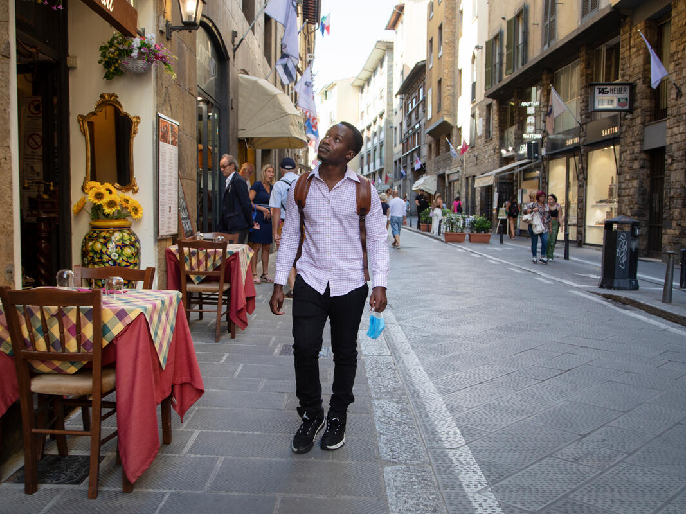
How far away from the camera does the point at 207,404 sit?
158 inches

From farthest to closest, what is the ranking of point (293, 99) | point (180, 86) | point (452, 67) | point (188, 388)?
point (452, 67)
point (293, 99)
point (180, 86)
point (188, 388)

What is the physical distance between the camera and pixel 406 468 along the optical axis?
10.2ft

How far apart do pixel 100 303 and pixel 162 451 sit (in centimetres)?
104

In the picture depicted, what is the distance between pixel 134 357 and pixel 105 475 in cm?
67

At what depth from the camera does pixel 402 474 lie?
303cm

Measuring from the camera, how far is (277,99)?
1288 cm

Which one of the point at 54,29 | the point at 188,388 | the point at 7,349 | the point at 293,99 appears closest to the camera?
the point at 7,349

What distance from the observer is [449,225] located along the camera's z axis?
21627 mm

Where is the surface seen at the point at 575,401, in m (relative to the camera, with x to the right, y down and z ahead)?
(1.61, 1.00, 4.25)

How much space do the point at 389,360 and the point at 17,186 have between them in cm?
309

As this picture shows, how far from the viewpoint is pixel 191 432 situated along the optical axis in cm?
355

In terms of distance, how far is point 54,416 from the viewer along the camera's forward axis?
10.7ft

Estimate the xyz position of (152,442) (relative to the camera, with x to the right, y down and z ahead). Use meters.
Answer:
(-0.90, 0.87, 2.89)

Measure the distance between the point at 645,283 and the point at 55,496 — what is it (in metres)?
10.2

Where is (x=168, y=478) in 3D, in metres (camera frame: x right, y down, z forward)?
(-0.84, 1.07, 2.96)

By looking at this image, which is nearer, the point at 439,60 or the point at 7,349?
the point at 7,349

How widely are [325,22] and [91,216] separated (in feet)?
80.4

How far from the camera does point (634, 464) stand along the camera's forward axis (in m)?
3.24

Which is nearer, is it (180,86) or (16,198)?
(16,198)

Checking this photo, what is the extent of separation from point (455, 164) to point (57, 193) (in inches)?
1280

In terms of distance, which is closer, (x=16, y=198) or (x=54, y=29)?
(x=16, y=198)

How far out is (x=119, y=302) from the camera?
3059 mm
